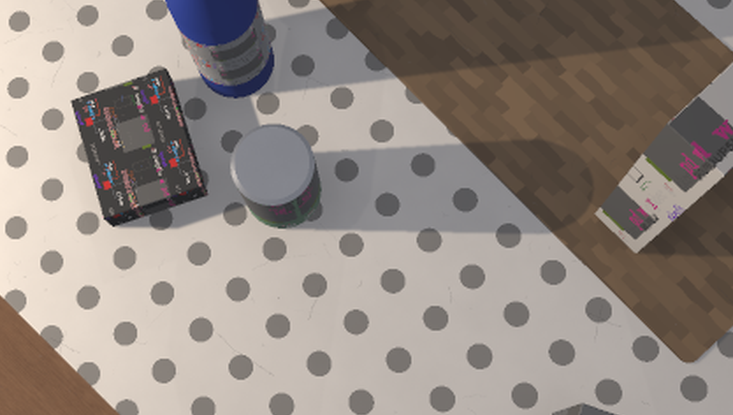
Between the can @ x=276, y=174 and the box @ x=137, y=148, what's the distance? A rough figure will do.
163 mm
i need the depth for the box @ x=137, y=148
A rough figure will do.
1092 mm
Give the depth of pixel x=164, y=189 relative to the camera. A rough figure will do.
1083 mm
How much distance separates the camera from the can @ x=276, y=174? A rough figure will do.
1012 mm
